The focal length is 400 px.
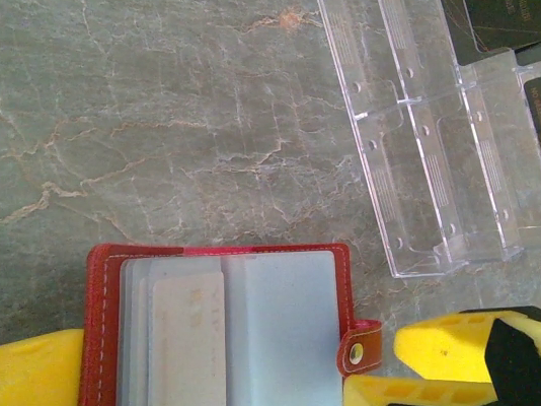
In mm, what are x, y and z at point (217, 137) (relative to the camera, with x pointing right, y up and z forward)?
(-24, 30, 182)

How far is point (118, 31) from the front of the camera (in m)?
0.162

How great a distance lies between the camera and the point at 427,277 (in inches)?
10.11

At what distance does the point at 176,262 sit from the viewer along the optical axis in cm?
13.9

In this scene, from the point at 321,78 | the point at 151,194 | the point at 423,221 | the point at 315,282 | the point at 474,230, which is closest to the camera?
the point at 151,194

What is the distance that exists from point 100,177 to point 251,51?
0.325ft

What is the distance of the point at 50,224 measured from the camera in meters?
0.140

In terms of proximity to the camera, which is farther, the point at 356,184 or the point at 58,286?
the point at 356,184

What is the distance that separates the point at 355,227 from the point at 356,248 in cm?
1.1

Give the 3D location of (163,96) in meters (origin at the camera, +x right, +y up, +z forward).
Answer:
(-0.045, 0.045, 0.170)

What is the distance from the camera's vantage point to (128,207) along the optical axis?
156mm

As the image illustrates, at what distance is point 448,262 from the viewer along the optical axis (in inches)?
10.70

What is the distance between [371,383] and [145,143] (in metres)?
0.129

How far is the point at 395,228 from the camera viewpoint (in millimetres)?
245

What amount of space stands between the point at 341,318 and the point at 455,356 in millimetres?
56

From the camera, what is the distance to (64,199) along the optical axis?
143mm

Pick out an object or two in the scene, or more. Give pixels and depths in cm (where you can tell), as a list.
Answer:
- pale credit card (184,352): 13.6 cm
- card holder (220,342)

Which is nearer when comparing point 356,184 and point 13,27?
point 13,27
